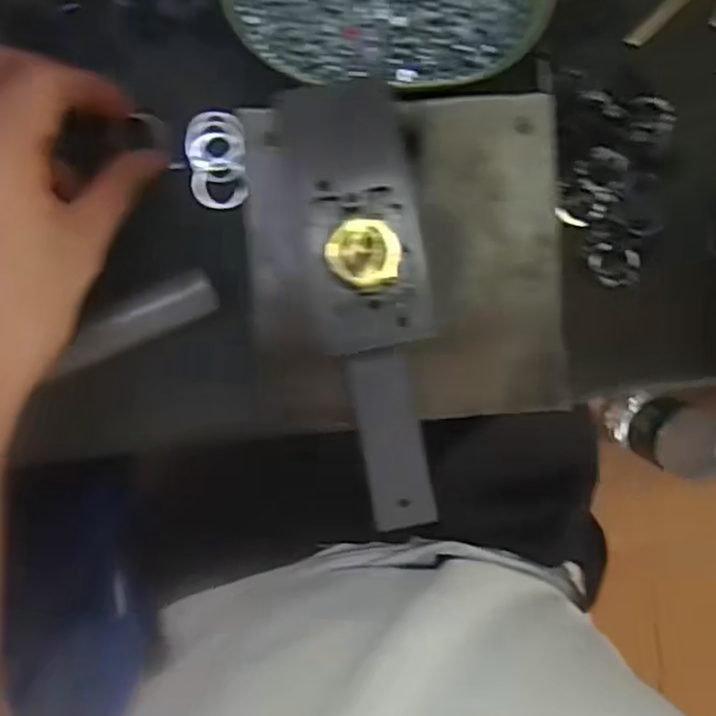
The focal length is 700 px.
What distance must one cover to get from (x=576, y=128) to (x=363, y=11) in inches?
4.63

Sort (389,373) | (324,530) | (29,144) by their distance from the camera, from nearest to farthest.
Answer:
(29,144), (389,373), (324,530)

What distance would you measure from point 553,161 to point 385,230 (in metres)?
0.108

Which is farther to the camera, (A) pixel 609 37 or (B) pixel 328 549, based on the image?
(B) pixel 328 549

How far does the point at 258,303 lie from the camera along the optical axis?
1.079 feet

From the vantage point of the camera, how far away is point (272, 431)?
341 millimetres

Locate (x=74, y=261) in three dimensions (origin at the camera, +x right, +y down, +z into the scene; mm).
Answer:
(-116, -39, 287)

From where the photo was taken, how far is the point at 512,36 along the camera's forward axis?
33.5 centimetres

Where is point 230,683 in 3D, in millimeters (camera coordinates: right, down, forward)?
(-63, 161, 348)

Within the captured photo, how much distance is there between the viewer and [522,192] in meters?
0.332

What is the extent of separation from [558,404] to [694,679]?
1.109 m

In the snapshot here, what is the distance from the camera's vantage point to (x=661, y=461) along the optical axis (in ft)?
3.227

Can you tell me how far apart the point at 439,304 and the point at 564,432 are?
0.221m

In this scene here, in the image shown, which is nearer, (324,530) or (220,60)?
(220,60)

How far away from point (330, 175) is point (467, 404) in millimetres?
129

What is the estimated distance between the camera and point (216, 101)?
13.64 inches

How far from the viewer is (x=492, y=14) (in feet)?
1.105

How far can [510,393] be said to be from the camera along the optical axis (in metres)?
0.337

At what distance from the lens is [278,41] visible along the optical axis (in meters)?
0.327

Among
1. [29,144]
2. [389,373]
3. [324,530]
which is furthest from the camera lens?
[324,530]

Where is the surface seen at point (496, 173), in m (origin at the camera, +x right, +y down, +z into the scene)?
(0.065, -0.087, 0.332)

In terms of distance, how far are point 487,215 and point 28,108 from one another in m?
0.199
